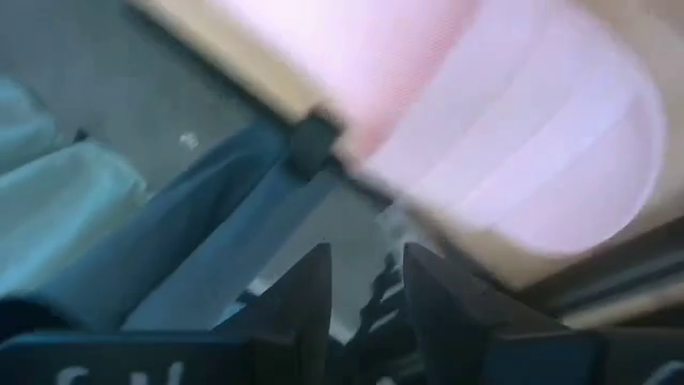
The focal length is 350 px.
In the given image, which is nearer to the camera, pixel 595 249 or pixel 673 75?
pixel 673 75

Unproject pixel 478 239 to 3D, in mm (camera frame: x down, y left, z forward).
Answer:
(30, -96, 240)

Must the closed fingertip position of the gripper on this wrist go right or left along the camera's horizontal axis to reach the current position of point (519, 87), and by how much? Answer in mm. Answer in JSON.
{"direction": "right", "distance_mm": 80}

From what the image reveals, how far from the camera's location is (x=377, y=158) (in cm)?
23.0

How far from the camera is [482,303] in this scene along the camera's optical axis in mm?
67

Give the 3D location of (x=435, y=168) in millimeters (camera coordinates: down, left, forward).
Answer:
(-17, -61, 219)

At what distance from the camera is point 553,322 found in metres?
0.060

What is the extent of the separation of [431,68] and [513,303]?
0.146 meters

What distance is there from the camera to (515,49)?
16.3cm

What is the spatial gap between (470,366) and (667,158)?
0.596 feet

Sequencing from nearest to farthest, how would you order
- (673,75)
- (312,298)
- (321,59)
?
1. (312,298)
2. (673,75)
3. (321,59)

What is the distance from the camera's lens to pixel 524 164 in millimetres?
193

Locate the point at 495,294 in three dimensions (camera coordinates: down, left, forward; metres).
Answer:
(0.020, -0.032, 0.071)

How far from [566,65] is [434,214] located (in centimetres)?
11.6

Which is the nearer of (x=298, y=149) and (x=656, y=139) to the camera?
(x=656, y=139)

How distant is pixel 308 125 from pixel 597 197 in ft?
0.569

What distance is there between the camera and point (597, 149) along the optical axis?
17.5cm

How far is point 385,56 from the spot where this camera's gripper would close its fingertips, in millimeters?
123

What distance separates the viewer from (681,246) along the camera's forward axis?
18.3 cm

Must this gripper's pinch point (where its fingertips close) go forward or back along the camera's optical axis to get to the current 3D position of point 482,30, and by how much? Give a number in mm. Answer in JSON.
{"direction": "forward", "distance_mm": 55}

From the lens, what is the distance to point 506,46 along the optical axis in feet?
0.537

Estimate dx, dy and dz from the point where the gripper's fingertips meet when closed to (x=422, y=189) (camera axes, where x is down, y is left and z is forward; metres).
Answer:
(-0.022, -0.045, 0.123)

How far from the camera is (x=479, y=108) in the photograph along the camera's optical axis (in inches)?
7.31

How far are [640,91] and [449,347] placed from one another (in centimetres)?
16.4

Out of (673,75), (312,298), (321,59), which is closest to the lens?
(312,298)
